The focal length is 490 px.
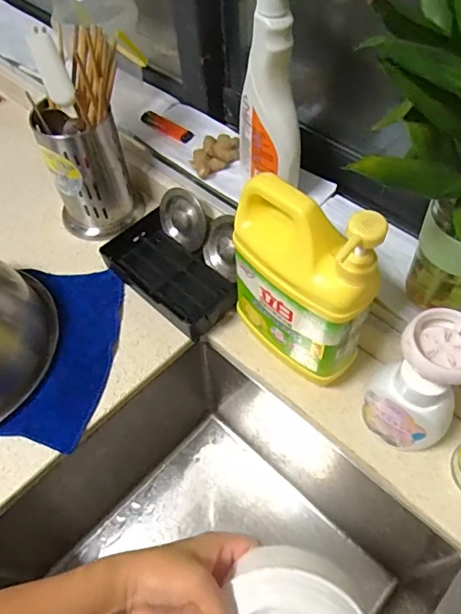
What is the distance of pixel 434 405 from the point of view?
453 mm

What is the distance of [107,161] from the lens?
64.4 cm

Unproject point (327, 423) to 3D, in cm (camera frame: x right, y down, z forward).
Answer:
(10.7, 12.8, 54.2)

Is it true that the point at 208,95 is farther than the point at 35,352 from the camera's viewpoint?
Yes

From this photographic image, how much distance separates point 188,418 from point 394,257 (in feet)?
1.258

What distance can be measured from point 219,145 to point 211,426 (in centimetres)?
41.8

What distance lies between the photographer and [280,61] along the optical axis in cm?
49.2

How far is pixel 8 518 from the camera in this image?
1.731 feet

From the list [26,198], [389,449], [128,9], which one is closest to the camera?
[389,449]

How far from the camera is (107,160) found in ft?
2.109

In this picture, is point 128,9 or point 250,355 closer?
point 250,355

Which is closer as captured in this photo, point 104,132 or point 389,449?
point 389,449

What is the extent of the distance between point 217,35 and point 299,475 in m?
0.615

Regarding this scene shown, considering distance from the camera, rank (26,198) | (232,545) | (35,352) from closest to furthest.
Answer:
(232,545) < (35,352) < (26,198)

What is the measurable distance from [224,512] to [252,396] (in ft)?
0.564

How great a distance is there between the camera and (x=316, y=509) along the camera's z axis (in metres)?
0.692

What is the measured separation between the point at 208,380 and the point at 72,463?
22.3 cm

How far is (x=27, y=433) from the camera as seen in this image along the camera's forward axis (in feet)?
1.823

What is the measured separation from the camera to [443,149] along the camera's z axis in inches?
15.36

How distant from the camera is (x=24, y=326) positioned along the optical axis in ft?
1.867

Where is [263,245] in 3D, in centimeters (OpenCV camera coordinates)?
(3.1, -5.8, 46.2)

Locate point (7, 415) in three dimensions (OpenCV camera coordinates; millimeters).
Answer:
(-251, 122, 554)

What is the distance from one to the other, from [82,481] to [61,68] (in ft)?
1.655
